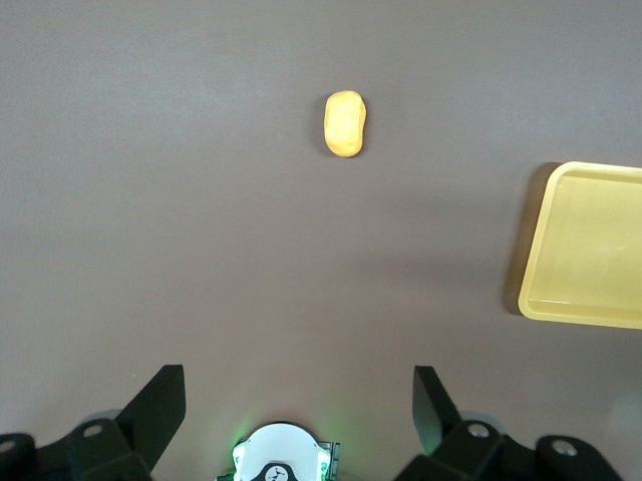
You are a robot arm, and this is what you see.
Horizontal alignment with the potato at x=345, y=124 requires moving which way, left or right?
I'd say right.

